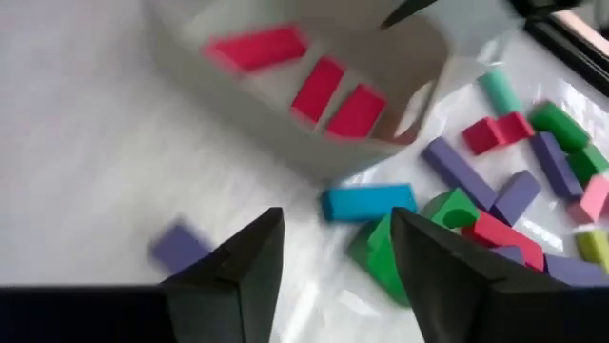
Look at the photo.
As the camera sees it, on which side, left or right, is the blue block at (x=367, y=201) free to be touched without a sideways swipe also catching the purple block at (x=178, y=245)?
Right.
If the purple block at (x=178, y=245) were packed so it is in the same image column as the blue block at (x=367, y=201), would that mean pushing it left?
No.
